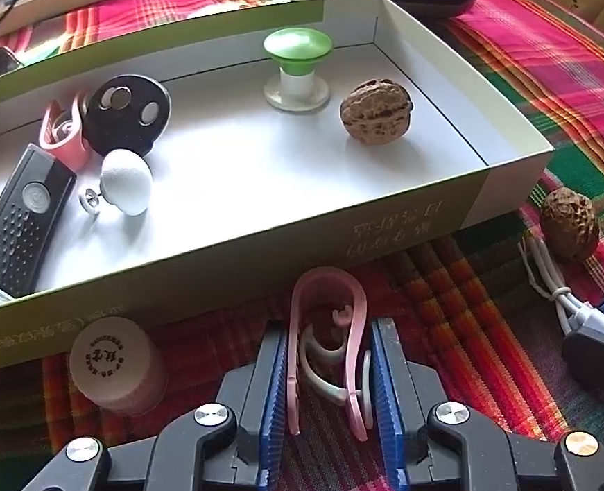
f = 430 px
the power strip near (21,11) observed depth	279 millimetres.
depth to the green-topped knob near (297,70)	185 millimetres.
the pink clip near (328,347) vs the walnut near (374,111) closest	The pink clip.
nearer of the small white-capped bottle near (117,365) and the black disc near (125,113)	The small white-capped bottle.
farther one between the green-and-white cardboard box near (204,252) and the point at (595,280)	The point at (595,280).
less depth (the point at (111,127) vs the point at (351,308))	The point at (351,308).
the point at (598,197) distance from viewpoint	173 millimetres.
